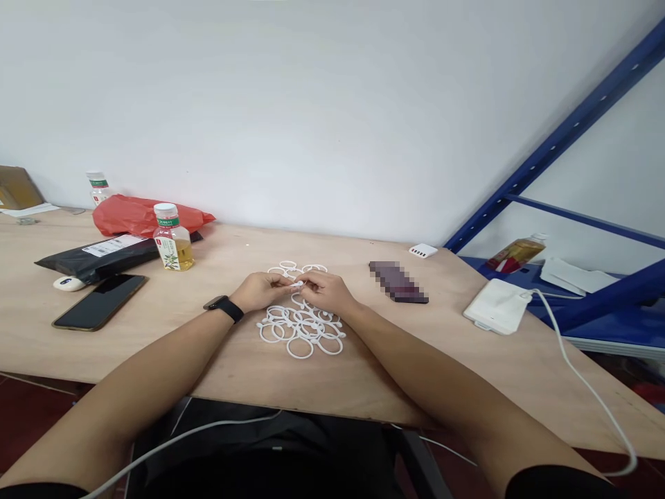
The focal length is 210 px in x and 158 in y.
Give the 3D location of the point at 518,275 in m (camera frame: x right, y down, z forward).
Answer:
(0.609, 0.116, 0.963)

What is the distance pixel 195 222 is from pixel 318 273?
0.411 metres

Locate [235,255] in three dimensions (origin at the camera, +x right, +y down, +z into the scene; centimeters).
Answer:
(-26.1, 2.2, 54.5)

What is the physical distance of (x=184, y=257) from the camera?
0.419m

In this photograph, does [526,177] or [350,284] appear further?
[526,177]

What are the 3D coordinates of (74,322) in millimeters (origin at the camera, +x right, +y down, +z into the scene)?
(-417, 163, 250)

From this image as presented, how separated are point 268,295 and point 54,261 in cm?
46.4

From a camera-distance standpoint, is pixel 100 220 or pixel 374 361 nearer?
pixel 374 361

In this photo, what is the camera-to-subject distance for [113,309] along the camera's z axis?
0.950ft

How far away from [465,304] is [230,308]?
1.761ft

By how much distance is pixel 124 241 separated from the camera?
0.421 m

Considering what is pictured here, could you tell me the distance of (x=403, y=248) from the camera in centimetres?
81.3

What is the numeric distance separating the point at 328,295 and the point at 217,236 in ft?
1.423

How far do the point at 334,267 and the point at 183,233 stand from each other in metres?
0.413

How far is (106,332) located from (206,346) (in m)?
0.188

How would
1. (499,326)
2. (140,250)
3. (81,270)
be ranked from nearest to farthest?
(81,270)
(140,250)
(499,326)

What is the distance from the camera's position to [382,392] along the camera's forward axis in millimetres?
342

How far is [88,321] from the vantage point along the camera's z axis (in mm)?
258

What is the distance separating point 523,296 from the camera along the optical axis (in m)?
0.561

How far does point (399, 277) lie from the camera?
0.602 meters

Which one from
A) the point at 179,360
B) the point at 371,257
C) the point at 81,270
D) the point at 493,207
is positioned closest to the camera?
the point at 179,360

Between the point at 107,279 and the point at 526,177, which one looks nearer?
the point at 107,279

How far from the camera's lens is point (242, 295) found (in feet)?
1.104
